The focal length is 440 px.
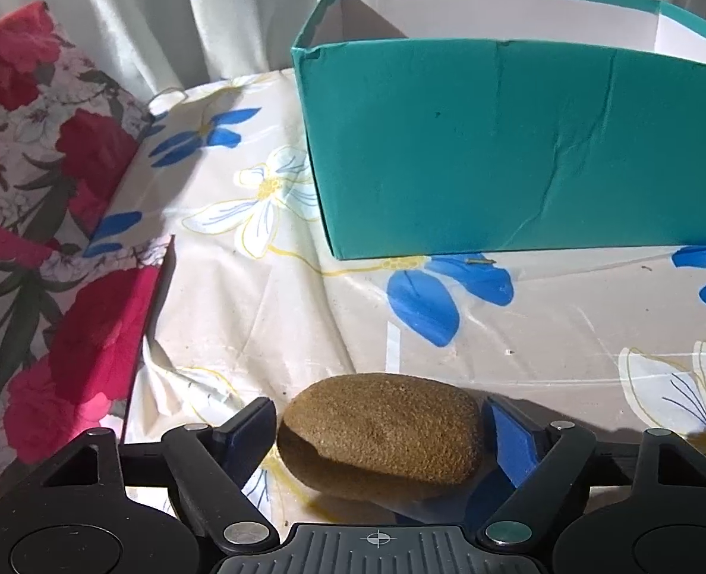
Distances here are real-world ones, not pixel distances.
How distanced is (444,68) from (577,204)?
0.10 m

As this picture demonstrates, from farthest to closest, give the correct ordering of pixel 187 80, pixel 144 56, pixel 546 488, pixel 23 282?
pixel 187 80, pixel 144 56, pixel 23 282, pixel 546 488

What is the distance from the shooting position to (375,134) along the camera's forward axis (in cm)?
17.4

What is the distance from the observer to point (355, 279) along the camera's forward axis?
218mm

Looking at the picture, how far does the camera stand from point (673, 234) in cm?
20.0

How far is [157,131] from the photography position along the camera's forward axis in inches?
15.61

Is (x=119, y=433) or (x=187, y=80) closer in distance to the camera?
(x=119, y=433)

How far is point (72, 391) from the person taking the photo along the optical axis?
0.19m

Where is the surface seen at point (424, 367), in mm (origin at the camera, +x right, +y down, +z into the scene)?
(29, 33, 180)

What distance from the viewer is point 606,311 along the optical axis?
0.18 metres

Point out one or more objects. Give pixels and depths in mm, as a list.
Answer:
- teal cardboard box [542,142]: 170 mm
- glossy floral tablecloth [554,320]: 185 mm
- fuzzy brown oval kiwi [382,442]: 117 mm

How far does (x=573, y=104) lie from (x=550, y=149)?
23 mm

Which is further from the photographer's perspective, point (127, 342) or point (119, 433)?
point (127, 342)

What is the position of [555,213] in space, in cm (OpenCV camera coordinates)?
(9.7, -3.6, 19.7)

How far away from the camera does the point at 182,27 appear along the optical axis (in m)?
0.42

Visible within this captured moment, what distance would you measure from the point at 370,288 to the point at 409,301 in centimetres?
2.1

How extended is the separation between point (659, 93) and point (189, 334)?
24.3 centimetres

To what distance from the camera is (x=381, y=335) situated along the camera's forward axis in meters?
0.19
